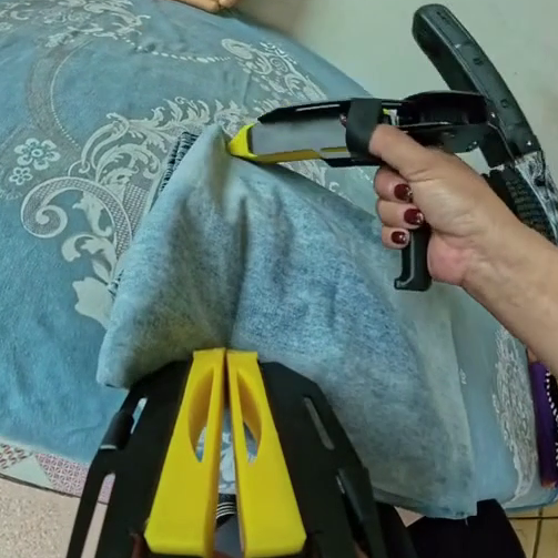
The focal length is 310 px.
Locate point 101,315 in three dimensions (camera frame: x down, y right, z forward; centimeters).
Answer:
(2.2, -13.4, 21.2)

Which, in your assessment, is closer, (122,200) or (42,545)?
(122,200)

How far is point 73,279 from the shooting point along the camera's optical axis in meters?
0.214

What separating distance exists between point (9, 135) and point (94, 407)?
299 mm

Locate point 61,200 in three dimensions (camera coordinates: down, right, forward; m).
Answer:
(-0.084, -0.189, 0.240)

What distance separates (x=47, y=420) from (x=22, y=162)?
247 mm

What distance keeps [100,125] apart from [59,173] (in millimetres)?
96

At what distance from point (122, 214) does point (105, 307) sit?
9.8 cm

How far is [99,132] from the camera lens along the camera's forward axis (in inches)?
11.98

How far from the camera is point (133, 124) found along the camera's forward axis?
1.116ft

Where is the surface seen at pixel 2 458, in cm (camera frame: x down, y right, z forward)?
(41.2, -69.8, 48.7)

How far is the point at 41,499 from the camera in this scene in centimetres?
49.5

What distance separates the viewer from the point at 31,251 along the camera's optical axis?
0.203 meters

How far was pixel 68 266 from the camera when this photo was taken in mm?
215

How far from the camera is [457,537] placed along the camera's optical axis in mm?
460

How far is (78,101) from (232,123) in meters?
0.219

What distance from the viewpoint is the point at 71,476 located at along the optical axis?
0.575 metres

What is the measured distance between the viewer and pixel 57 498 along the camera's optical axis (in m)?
0.522
